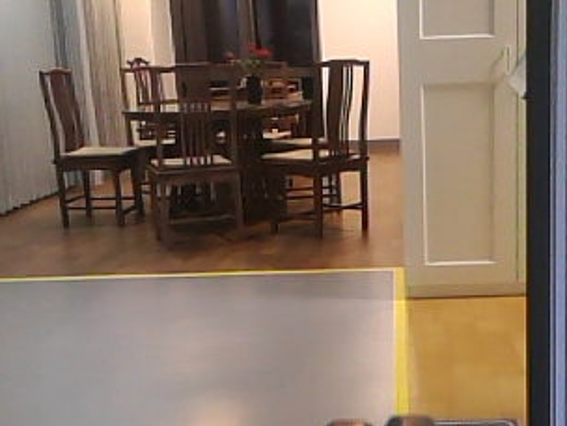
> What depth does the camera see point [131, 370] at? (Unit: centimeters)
329.9 centimeters.
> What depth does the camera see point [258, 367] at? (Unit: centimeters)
323.4 centimeters.
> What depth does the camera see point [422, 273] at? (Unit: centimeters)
402.3 centimeters.
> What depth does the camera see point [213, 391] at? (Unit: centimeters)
302.9 centimeters.
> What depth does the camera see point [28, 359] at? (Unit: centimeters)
352.4 centimeters.
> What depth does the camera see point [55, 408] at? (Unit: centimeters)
298.9 centimeters.
